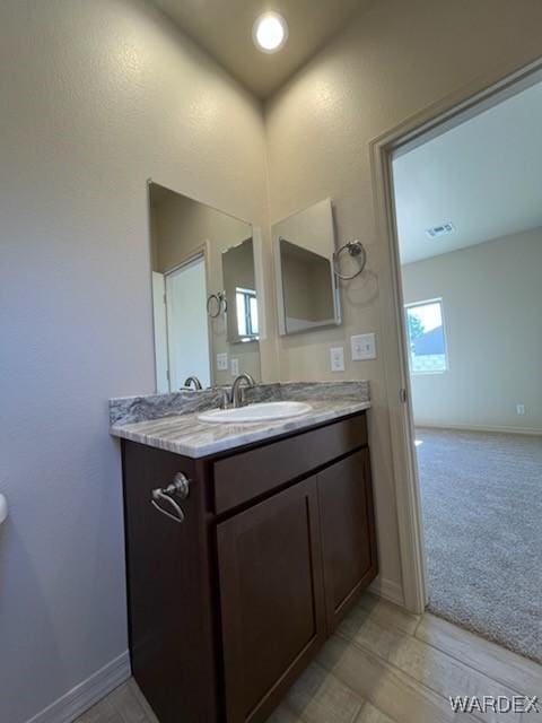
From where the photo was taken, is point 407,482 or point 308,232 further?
point 308,232

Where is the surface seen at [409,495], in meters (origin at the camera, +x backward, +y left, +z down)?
(-1.32, -0.60, 0.58)

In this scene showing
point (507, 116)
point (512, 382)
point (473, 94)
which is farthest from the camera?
point (512, 382)

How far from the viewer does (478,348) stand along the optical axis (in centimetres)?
451

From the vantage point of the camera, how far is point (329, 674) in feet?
3.46

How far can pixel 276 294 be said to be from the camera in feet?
6.08

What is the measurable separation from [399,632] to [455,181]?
3.50 metres

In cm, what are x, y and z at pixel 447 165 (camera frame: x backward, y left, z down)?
(-268, -155, -172)

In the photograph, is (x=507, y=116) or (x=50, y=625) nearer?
(x=50, y=625)

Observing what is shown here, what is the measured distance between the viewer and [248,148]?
5.92ft

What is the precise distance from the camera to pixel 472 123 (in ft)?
7.22

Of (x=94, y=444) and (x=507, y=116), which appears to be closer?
(x=94, y=444)

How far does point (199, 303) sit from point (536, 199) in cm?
404

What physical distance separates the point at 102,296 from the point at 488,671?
1.88 meters

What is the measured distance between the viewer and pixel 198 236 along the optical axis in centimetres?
152

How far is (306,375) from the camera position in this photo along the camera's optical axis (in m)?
1.71

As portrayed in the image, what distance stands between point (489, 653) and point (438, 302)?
4.65m

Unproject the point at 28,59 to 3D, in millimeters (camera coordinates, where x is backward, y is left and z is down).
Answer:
(-1029, 815, -1017)

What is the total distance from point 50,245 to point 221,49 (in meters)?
1.42

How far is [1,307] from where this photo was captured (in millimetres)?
932

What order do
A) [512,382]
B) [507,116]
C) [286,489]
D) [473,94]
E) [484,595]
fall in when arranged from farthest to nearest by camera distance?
[512,382] > [507,116] > [484,595] > [473,94] > [286,489]

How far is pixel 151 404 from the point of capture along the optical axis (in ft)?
4.03

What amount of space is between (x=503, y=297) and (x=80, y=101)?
506 centimetres
